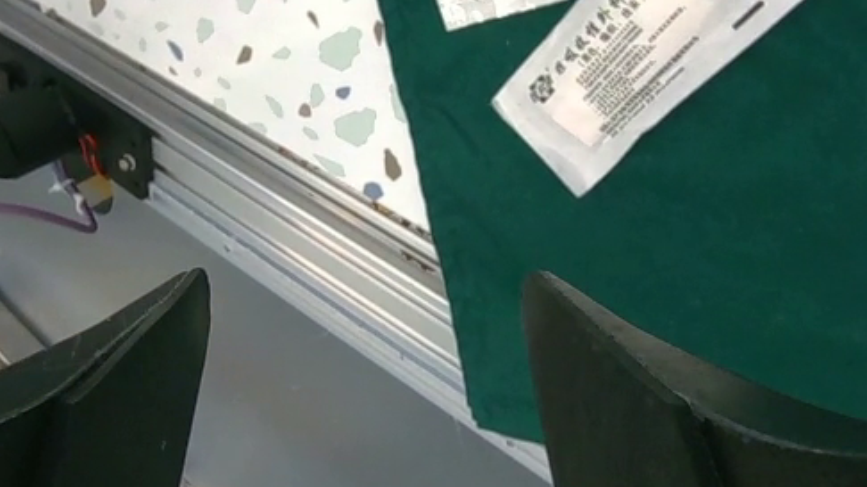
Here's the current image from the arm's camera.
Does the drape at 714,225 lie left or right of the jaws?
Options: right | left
right

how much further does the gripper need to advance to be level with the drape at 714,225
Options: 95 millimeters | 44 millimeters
95 millimeters

